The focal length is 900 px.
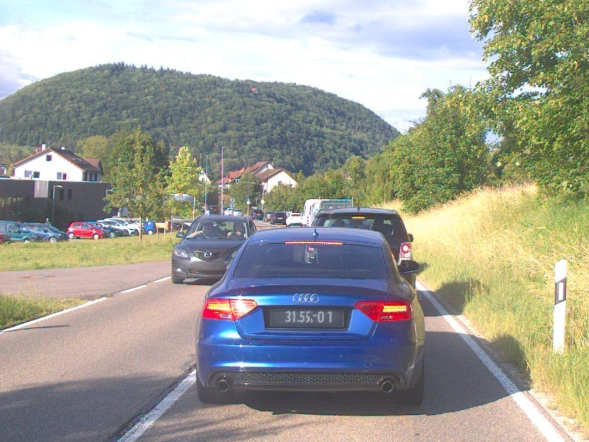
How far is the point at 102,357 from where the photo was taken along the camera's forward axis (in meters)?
9.66

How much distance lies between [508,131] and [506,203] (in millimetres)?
15528

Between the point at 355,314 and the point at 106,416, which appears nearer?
the point at 355,314

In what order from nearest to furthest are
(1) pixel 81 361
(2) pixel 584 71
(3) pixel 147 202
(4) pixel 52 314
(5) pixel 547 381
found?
(5) pixel 547 381
(1) pixel 81 361
(4) pixel 52 314
(2) pixel 584 71
(3) pixel 147 202

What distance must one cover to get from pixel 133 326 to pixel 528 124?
50.7 ft

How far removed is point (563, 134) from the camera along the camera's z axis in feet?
83.4

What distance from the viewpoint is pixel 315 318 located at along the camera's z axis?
6.50m

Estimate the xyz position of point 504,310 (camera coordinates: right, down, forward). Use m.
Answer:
(3.06, 1.24, 12.88)

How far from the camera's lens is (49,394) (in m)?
7.66

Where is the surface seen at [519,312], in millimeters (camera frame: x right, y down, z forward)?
(3106, 1204, 12169)

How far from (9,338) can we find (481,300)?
6909 millimetres

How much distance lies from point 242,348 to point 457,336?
18.0 feet

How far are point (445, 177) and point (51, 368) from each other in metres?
50.2

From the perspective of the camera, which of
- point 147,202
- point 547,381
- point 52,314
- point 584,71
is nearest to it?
point 547,381

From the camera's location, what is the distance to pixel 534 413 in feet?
22.6

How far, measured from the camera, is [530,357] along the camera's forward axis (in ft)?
30.0

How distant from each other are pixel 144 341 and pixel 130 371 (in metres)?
2.01

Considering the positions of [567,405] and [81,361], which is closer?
[567,405]

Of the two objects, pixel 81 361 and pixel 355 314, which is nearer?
pixel 355 314

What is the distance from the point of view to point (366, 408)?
6.43m

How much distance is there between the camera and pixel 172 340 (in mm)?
11029

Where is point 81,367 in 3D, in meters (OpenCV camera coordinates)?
(-2.06, 1.35, 9.02)

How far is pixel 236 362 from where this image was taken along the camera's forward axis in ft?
21.4
